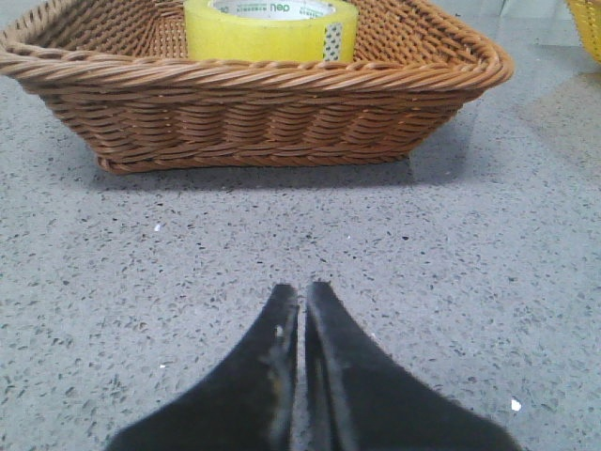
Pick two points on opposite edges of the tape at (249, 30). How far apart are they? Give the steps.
Real span ≈ 10.3 cm
Edge pixels: (186, 31), (356, 31)
Apparent span = 356 - 186 = 170 px
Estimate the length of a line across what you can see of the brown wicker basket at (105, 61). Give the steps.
Real span ≈ 20.1 cm
Edge pixels: (23, 86), (492, 86)
Apparent span = 492 - 23 = 469 px
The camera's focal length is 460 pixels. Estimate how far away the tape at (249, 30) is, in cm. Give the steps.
Distance from the camera = focal length · real span / apparent span = 460 · 10.3 / 170 = 27.9 cm
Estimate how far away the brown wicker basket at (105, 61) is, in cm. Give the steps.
Distance from the camera = focal length · real span / apparent span = 460 · 20.1 / 469 = 19.7 cm
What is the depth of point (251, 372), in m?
0.071
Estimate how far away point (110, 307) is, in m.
0.171
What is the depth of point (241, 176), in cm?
25.1
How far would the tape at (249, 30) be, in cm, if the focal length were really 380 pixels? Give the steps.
Distance from the camera = focal length · real span / apparent span = 380 · 10.3 / 170 = 23.0 cm
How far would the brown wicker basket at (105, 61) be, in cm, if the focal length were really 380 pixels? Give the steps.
Distance from the camera = focal length · real span / apparent span = 380 · 20.1 / 469 = 16.3 cm
